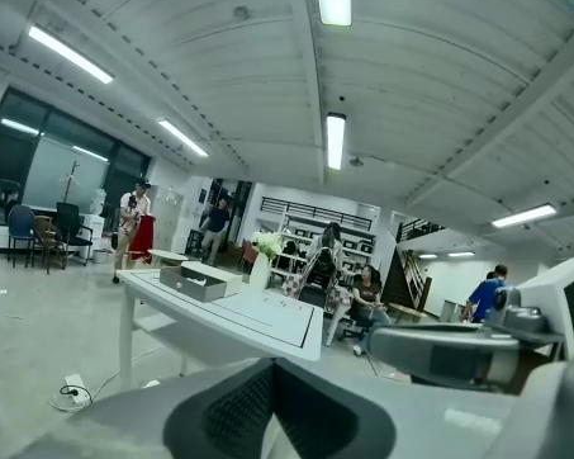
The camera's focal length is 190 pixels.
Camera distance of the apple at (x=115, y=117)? Can't see any apple
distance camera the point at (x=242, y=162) 4.24 meters
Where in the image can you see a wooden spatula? Not in the image
